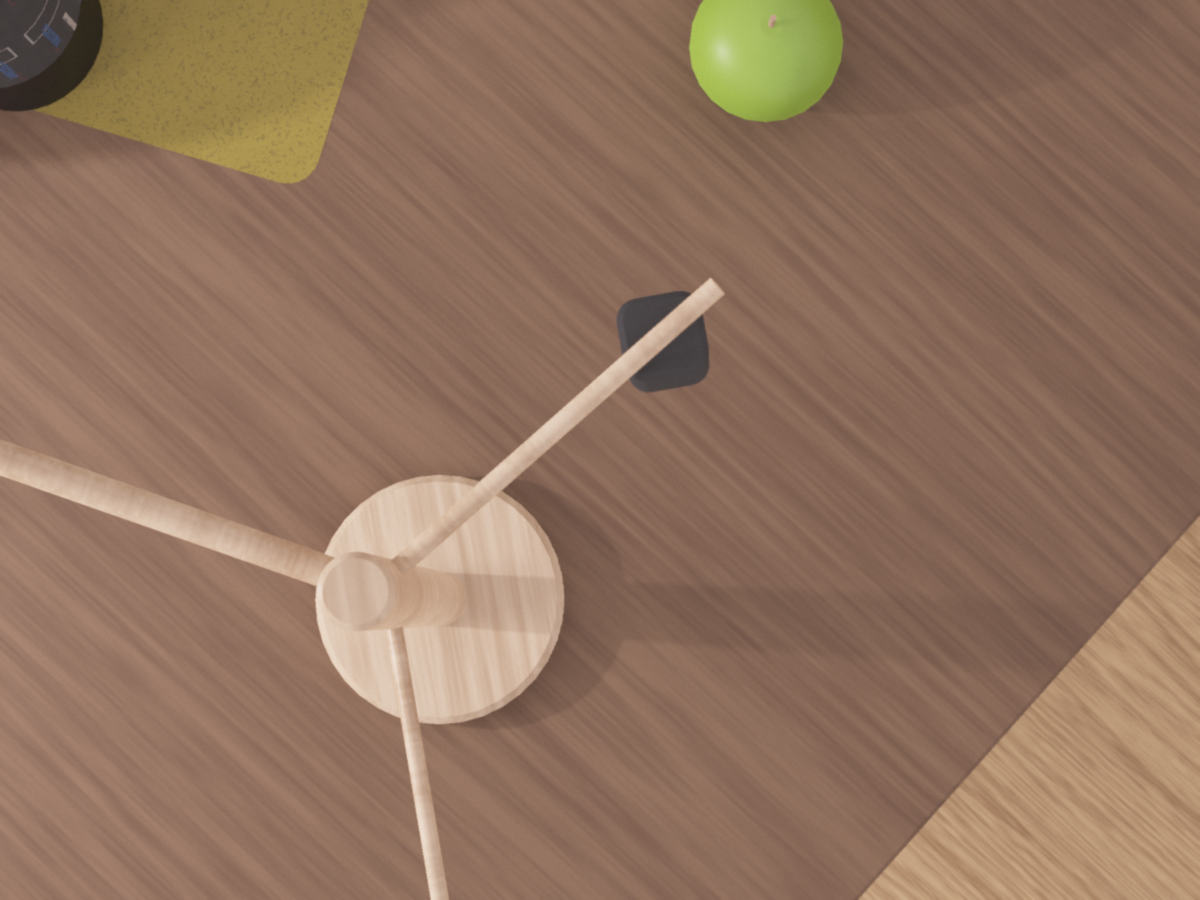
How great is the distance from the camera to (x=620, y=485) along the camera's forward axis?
2.947 feet

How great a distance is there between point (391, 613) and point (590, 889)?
0.325m

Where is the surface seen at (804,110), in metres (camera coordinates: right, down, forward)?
(0.087, -0.145, 0.883)

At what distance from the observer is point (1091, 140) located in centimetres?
90.9

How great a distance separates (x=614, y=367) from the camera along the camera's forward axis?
605mm

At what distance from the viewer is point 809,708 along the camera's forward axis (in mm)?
890

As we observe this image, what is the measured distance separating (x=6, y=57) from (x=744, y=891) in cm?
46.3

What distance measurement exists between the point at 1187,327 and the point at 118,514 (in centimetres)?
47.9

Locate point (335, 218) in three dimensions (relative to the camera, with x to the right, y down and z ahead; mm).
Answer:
(-116, -102, 908)

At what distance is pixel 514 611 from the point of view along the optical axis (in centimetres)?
88.0

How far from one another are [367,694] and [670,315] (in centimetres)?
33.3

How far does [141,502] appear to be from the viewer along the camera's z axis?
0.667 metres

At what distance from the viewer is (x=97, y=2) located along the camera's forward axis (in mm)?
908

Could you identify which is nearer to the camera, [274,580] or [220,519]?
[220,519]

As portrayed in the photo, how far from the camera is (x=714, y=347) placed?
90.3 centimetres

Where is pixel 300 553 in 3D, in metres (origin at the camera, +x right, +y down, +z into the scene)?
(-0.098, 0.034, 0.677)

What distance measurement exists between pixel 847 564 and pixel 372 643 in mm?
207

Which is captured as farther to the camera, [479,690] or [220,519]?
[479,690]

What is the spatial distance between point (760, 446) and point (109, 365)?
0.938 ft

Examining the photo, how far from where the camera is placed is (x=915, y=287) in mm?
904

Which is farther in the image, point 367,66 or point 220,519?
point 367,66
